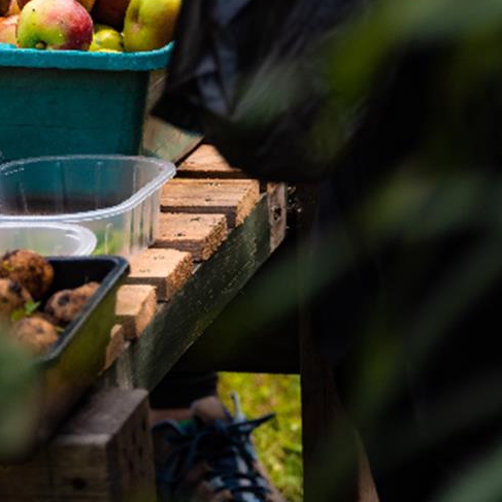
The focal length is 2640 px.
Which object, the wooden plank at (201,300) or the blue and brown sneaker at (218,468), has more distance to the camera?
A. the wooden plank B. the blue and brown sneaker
B
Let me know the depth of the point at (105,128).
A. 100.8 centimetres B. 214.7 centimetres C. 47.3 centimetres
B
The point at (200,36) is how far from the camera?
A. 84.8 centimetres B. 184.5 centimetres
B
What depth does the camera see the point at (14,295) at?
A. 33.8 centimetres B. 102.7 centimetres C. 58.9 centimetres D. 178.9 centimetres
D
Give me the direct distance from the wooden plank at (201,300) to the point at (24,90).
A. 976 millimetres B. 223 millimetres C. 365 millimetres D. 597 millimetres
B
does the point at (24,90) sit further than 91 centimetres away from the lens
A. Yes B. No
A
